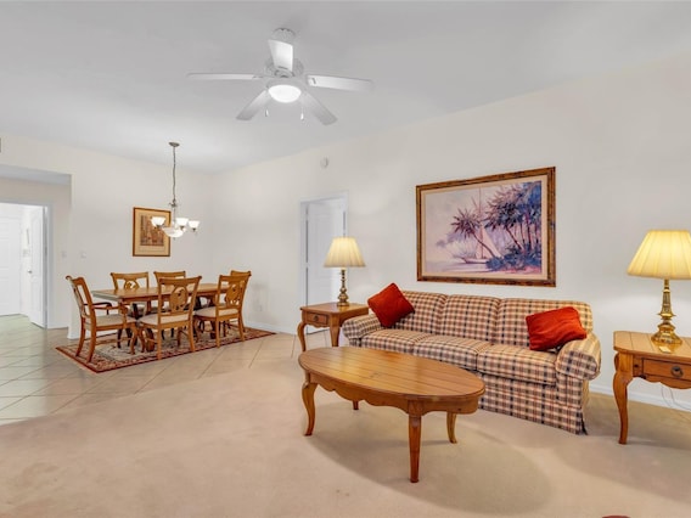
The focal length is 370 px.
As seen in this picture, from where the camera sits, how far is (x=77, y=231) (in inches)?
203

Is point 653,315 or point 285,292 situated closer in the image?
point 653,315

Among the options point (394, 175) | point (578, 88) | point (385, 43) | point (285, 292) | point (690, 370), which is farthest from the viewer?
point (285, 292)

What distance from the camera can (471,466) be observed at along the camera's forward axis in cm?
204

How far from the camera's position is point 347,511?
5.57 ft

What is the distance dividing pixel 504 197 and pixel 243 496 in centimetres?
319

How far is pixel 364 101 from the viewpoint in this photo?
11.8ft

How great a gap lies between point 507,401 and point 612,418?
737mm

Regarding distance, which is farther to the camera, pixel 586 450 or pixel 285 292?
pixel 285 292

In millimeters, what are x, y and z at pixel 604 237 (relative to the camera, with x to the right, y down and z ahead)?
(2158, -179, 3037)

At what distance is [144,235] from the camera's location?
5852 mm

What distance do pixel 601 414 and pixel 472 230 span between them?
1.88 meters

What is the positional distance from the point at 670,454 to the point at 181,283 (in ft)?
14.8

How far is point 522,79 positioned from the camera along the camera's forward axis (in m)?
3.13

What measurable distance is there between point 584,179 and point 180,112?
391cm

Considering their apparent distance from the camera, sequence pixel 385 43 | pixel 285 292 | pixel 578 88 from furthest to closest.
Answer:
pixel 285 292 → pixel 578 88 → pixel 385 43

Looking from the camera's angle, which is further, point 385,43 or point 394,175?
point 394,175

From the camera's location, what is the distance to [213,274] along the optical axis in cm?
677

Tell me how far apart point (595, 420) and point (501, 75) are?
278cm

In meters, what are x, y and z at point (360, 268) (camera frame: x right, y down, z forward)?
(0.19, 0.11, 4.60)

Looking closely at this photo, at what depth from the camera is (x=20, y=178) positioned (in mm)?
5512

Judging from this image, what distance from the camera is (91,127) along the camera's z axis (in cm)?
428

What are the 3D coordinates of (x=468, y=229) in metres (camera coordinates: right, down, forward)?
(1.27, -0.31, 3.76)
